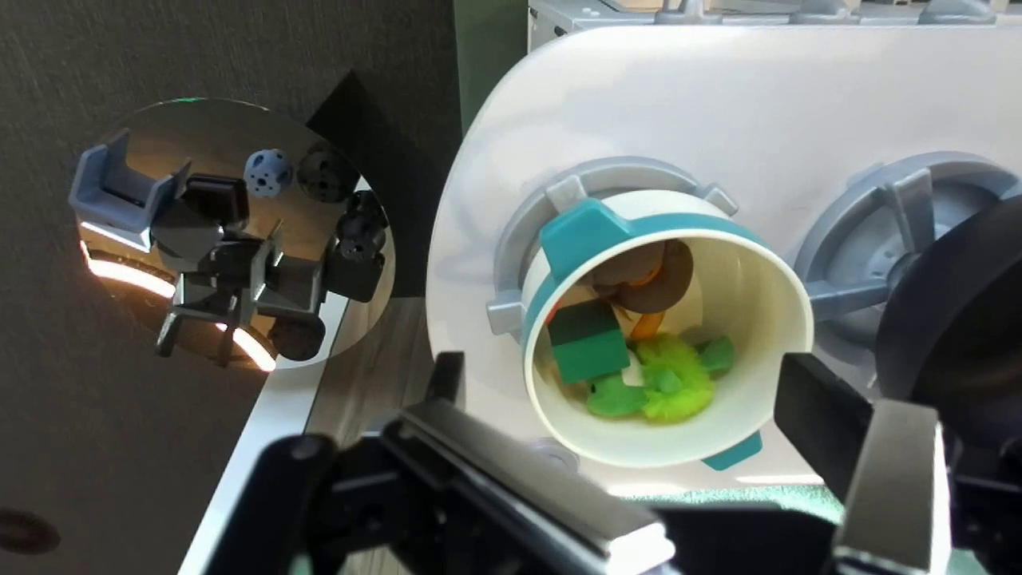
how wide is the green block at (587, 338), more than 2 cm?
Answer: Yep
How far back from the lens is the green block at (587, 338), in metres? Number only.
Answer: 0.276
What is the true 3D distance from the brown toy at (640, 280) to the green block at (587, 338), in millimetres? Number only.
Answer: 37
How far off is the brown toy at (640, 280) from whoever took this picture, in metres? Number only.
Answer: 0.265
